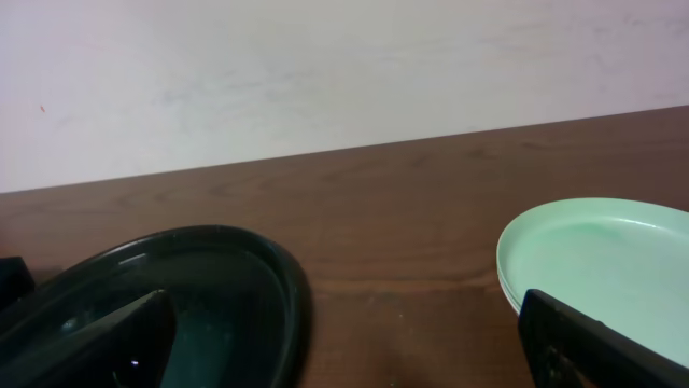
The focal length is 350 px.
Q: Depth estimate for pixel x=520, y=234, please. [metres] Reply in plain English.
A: From where the picture was taken, pixel x=520, y=234 is about 0.320 m away.
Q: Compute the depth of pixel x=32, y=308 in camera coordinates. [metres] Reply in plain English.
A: In camera coordinates, pixel x=32, y=308 has a depth of 0.386 m.
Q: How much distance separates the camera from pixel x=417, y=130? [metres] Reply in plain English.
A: In camera coordinates, pixel x=417, y=130 has a depth of 0.579 m.
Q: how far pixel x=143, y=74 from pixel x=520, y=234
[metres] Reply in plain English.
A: Going straight from pixel x=143, y=74 to pixel x=520, y=234 covers 0.623 m.
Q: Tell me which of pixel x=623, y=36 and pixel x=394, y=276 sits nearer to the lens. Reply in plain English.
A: Of the two, pixel x=623, y=36 and pixel x=394, y=276, the one nearest the camera is pixel x=394, y=276.
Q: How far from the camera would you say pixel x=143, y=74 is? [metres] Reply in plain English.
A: Pixel x=143, y=74 appears at a camera distance of 0.595 m.
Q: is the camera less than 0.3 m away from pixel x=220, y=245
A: no
